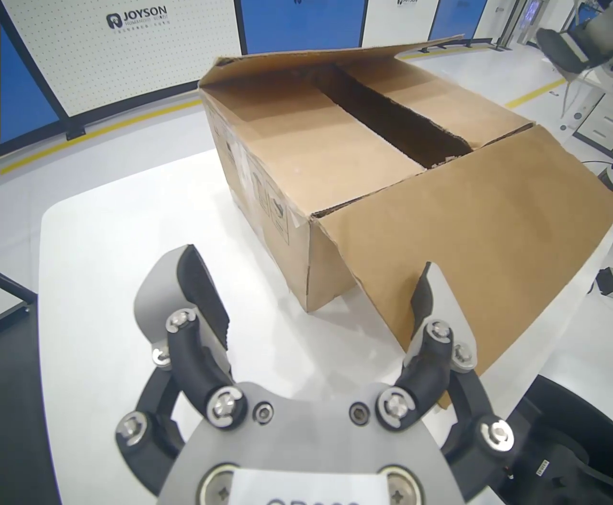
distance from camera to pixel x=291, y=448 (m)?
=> around 0.052 m
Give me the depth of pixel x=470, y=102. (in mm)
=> around 251 mm
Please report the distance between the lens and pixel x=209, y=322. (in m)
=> around 0.096 m
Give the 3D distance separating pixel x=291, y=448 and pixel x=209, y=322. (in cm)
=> around 6.1 cm
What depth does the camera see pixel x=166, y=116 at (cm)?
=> around 172.9 cm
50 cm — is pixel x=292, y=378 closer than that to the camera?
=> yes
